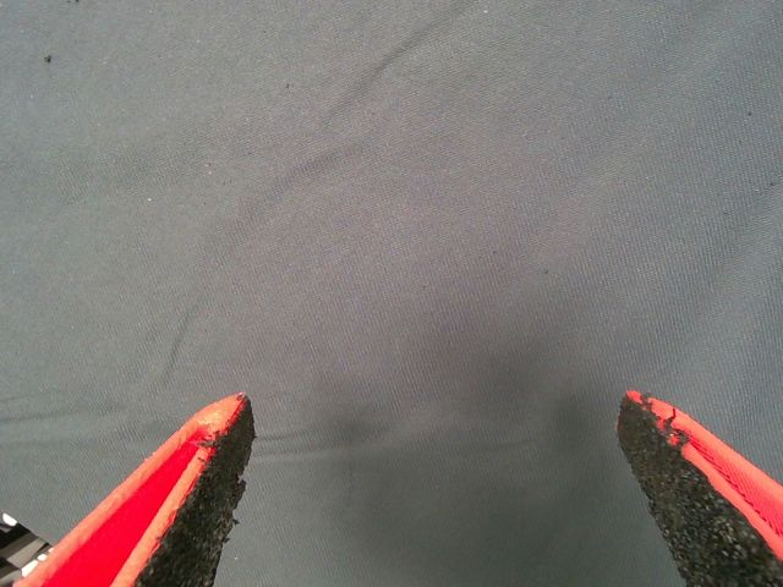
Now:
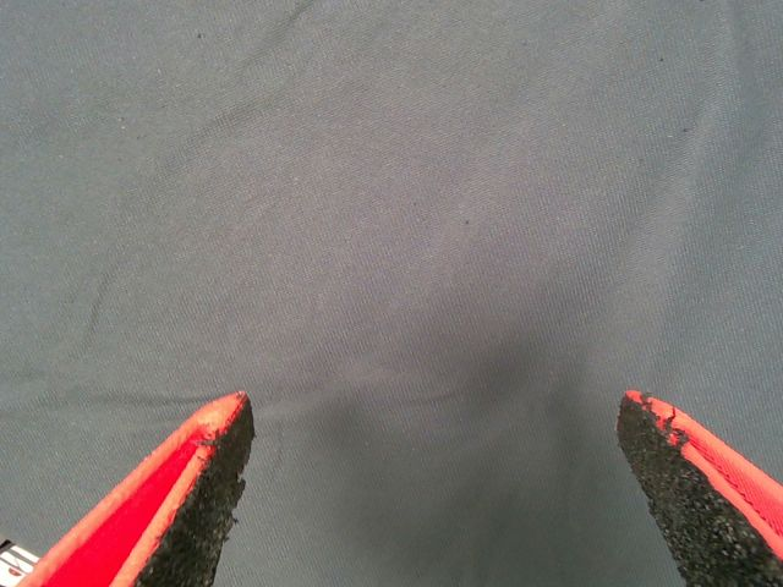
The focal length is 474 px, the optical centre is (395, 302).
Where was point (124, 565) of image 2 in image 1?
on the gripper
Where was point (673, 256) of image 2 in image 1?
[756, 310]
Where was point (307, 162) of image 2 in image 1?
[388, 209]
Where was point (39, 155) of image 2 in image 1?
[129, 198]
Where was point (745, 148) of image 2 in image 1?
out of view
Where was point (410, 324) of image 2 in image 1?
[485, 371]
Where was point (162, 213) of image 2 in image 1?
[243, 256]
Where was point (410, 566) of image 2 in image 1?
out of view
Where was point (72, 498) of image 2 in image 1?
hidden
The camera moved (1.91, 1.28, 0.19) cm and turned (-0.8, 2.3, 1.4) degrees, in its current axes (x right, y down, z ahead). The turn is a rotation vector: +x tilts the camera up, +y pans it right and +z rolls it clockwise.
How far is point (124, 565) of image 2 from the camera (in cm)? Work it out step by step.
Match in image 1: it moves with the camera, so can't triangulate
Estimated depth ≈ 5.8 cm
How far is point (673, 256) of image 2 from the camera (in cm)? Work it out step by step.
Match in image 1: (756, 310)
Lens distortion: small
Corrected for the turn = (756, 310) rotated by (0.8, -2.3, -1.4) degrees = (727, 295)
Disparity in x = 727 - 673 = 54 px
Pixels from centre = 727 - 395 = 332 px
Depth = (focal length × move right - pixels from centre × move ahead) / disparity = (474 × 1.91 - 332 × 0.19) / 54 = (905.34 - 63.08) / 54 = 842.26 / 54 = 15.6 cm
